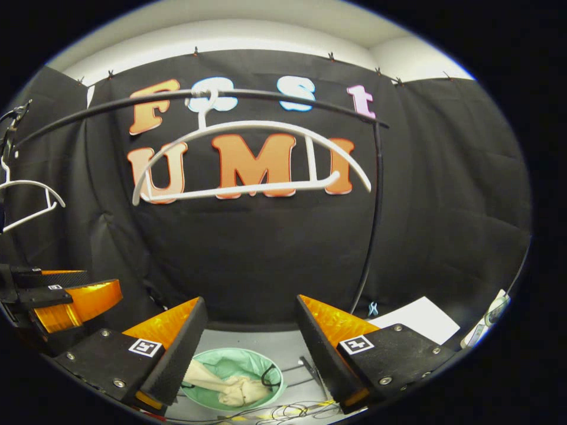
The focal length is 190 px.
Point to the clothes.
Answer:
(228, 386)

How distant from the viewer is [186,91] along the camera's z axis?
0.20 meters

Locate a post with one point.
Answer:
(375, 224)

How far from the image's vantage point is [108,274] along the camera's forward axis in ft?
2.12

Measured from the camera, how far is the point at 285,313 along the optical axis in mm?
1128

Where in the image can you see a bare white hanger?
[252,159]

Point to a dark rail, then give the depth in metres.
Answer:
[282,97], 0.269 metres

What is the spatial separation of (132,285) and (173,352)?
115.7 cm

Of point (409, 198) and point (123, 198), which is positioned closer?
point (123, 198)

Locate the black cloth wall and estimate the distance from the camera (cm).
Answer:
(252, 260), 97.2 cm

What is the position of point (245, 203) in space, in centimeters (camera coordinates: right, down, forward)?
(-18.4, -4.8, 90.6)

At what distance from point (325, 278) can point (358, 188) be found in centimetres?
63.2

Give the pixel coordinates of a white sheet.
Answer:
(417, 319)

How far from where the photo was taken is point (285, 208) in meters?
0.95

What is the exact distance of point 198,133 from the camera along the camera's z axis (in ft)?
0.73

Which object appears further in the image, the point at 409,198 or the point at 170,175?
the point at 409,198

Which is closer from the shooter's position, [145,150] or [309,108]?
[145,150]

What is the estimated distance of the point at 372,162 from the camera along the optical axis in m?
1.02

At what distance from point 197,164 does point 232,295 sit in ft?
2.87

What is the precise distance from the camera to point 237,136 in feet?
2.78

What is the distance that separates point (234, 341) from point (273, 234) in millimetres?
1027

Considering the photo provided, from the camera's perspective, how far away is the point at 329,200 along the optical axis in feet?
3.25

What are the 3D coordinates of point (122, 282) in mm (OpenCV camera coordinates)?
(-894, 462, 713)
